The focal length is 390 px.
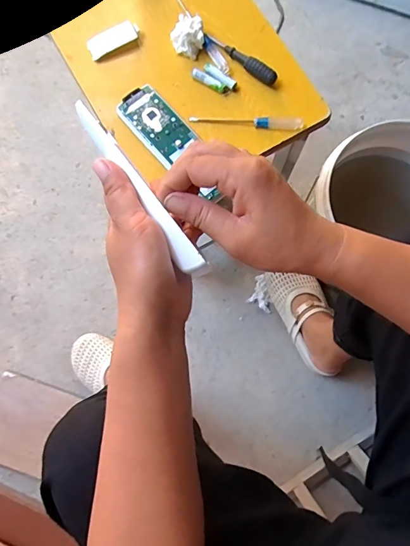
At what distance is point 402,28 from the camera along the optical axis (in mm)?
952

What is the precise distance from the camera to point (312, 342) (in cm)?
74.8

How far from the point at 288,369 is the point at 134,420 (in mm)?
579

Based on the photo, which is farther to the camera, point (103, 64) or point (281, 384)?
point (281, 384)

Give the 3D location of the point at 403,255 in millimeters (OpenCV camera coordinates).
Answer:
(140, -12, 278)

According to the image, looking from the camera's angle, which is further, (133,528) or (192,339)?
(192,339)

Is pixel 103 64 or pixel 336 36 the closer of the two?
pixel 103 64

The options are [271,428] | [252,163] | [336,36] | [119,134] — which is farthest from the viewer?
[336,36]

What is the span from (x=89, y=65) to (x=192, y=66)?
0.12 m

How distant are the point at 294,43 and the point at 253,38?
583mm

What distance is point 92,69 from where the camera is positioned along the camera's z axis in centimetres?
45.7

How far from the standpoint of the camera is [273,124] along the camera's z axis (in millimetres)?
439

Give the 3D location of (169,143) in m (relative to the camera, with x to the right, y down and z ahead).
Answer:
(-0.038, -0.140, 0.428)

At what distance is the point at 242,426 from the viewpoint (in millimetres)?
784

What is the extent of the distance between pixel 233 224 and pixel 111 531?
225 millimetres

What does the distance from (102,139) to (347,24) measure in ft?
3.06

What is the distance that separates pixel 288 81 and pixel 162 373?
0.36 metres

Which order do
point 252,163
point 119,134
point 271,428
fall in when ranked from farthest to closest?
1. point 271,428
2. point 119,134
3. point 252,163

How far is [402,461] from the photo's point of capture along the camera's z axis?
0.42 meters

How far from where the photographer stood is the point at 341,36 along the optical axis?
3.108 ft

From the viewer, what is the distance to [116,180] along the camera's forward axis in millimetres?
282

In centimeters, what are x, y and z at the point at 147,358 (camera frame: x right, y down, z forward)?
(-3.9, 5.8, 26.8)

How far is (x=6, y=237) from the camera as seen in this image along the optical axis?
2.848ft
